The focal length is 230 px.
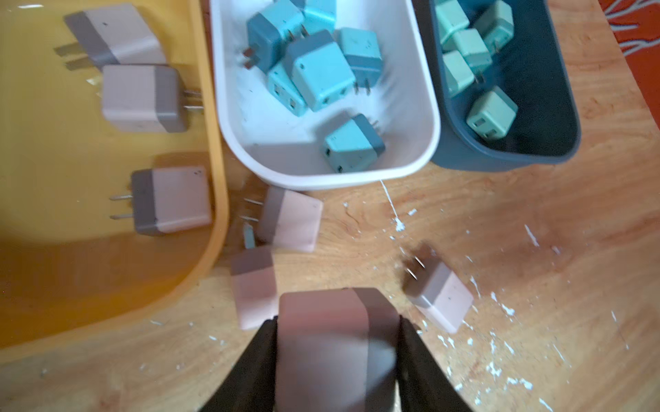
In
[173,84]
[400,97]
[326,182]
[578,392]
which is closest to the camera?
[326,182]

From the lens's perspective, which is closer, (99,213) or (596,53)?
(99,213)

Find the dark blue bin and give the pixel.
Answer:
[557, 149]

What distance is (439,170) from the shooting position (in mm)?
256

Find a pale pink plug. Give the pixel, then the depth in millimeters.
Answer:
(321, 356), 68 millimeters

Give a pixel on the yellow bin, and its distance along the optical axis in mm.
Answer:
(220, 178), 130 mm

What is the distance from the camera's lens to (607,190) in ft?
1.070

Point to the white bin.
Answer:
(434,118)

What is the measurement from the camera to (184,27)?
0.201 m

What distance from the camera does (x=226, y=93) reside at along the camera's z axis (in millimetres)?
142

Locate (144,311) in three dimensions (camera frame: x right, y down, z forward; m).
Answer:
(-0.090, 0.050, 0.110)

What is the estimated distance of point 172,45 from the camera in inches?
7.91

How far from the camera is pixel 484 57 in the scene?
0.888 feet

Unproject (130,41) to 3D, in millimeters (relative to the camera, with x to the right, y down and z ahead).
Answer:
(-148, -108, 168)

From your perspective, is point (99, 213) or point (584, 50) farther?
point (584, 50)

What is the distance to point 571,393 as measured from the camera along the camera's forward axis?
0.239 metres

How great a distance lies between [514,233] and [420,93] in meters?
0.194

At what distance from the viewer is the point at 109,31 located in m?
0.165

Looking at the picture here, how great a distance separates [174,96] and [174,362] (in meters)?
0.177

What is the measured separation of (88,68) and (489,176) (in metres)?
0.393

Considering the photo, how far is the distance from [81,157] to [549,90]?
0.439 m
